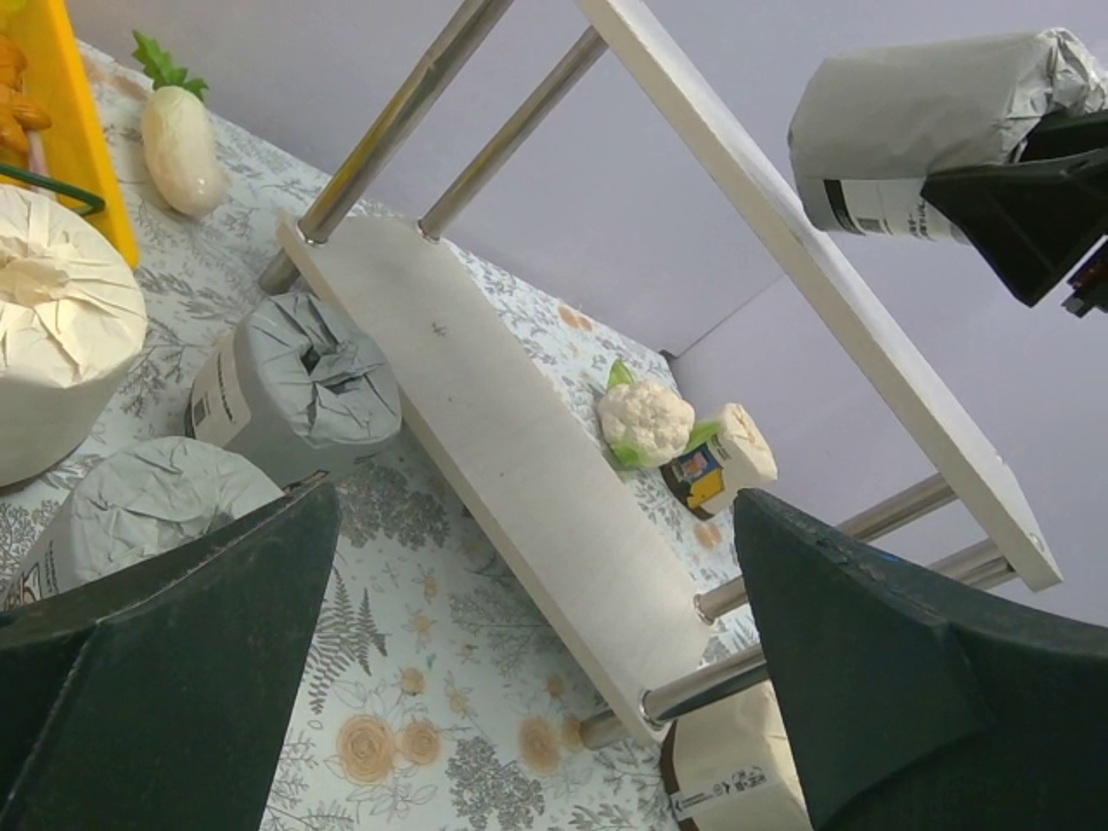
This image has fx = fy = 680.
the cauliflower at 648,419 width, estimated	116 mm
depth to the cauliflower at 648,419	809 mm
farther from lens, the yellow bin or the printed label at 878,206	the yellow bin
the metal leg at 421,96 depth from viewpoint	467 mm
